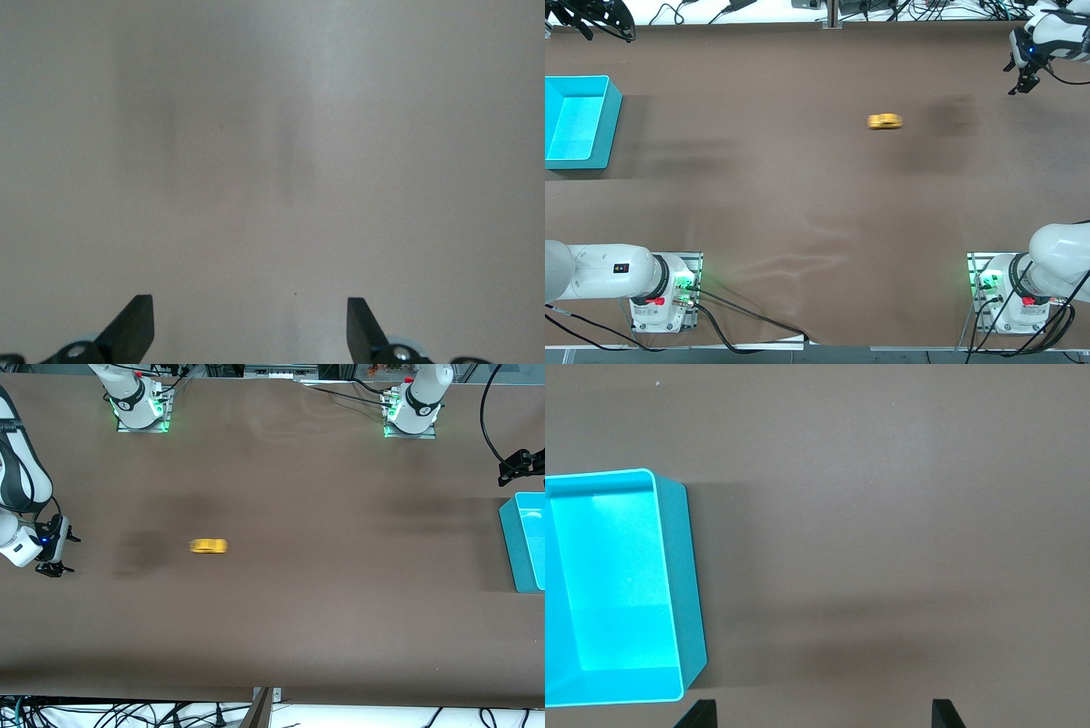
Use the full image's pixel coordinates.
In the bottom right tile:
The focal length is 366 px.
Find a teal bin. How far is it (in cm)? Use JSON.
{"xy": [687, 581], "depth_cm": 54.5}
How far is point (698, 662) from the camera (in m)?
0.573
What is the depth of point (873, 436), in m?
0.541
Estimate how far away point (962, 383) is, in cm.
52.4
